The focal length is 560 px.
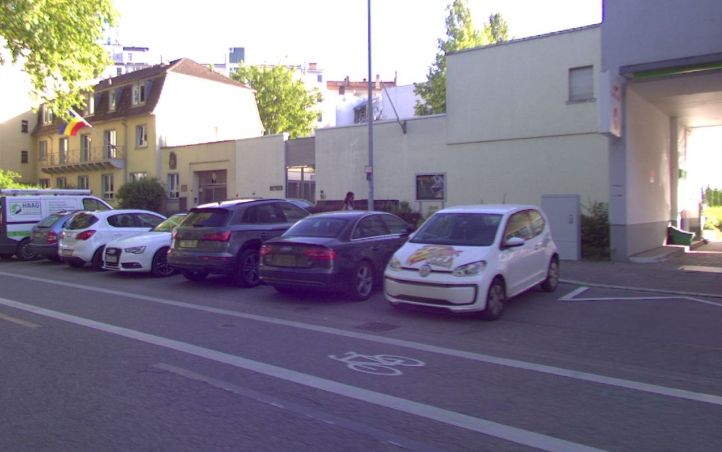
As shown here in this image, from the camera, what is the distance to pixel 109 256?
478 inches

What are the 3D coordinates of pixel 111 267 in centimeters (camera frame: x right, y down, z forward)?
(-552, 90, 1195)

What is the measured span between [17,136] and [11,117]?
1736 mm

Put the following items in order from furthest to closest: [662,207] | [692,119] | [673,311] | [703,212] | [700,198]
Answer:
1. [700,198]
2. [703,212]
3. [692,119]
4. [662,207]
5. [673,311]

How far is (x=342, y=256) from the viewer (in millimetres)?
9013

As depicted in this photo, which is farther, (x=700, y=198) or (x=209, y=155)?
(x=209, y=155)

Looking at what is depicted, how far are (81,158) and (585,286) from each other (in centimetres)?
4204

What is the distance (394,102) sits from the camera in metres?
63.3

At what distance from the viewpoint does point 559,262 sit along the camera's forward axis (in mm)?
10026

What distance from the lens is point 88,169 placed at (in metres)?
40.0

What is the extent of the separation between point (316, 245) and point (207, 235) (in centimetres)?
262

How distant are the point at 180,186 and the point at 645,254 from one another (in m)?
29.5

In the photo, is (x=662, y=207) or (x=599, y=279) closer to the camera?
(x=599, y=279)

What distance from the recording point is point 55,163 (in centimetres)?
4489

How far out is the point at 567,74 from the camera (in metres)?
22.3

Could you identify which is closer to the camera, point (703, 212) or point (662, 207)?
point (662, 207)

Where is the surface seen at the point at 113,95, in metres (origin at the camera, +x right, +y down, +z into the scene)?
(-18.62, -9.50, 40.22)

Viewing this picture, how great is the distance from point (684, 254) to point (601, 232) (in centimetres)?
322

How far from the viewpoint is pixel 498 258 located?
7.88 metres

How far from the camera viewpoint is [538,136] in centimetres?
2293

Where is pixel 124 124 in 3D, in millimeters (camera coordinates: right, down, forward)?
(-17172, -7108, 38916)

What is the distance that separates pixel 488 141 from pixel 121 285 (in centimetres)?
1690

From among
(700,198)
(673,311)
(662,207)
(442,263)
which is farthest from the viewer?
(700,198)
